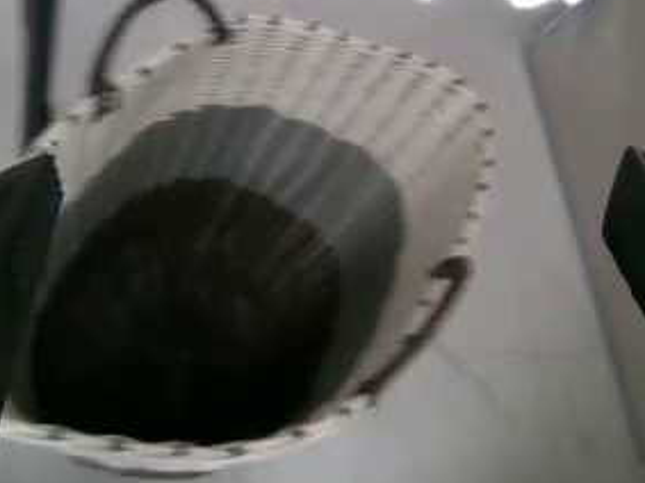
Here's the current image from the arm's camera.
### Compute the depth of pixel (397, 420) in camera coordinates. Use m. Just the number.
1.10

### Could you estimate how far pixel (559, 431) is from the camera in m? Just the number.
1.20

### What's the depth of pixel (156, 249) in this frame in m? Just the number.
0.99

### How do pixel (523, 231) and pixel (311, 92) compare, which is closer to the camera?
pixel (311, 92)

